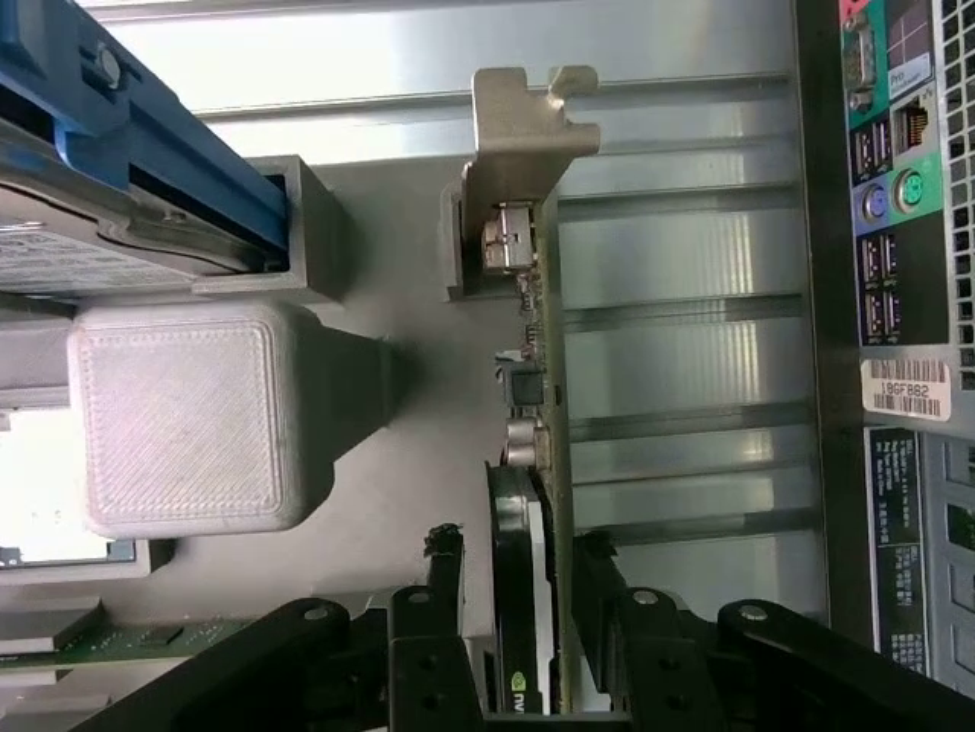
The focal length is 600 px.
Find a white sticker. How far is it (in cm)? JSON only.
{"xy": [908, 388], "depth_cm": 18.0}
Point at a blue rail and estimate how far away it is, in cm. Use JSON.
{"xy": [119, 121], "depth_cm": 8.9}
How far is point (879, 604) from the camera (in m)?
0.205
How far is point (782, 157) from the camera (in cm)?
21.4
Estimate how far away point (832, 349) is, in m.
0.202
